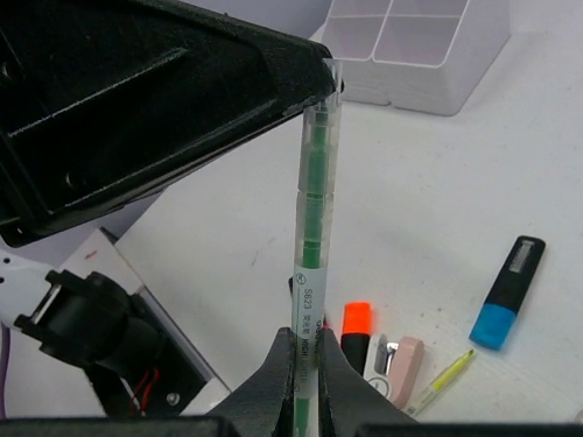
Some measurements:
Query: Before I do anything, I need to know how wide the blue highlighter at (501,307) is. Tell me briefly.
Result: My estimate is 2.6 cm.
Query: Give me the range from the camera to the pink eraser. Tell me briefly.
Result: Close to 37.1 cm.
Query: Tell me the distance from the viewpoint to the yellow pen. Tell me briefly.
Result: Around 36.7 cm.
Query: What's the spatial distance between the orange highlighter at (358,315) and the pink eraser at (408,359)? Tell me briefly.
Result: I'd say 7.0 cm.
